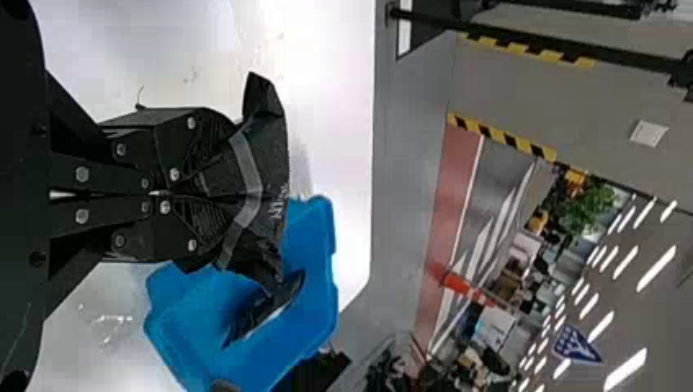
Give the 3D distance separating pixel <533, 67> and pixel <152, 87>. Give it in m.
approx. 2.28 m
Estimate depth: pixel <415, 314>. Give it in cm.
approx. 471 cm
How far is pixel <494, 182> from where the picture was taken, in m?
approx. 4.70 m
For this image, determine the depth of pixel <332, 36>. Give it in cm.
approx. 43 cm
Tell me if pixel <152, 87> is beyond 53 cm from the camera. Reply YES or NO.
NO
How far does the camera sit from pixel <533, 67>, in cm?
approx. 208 cm
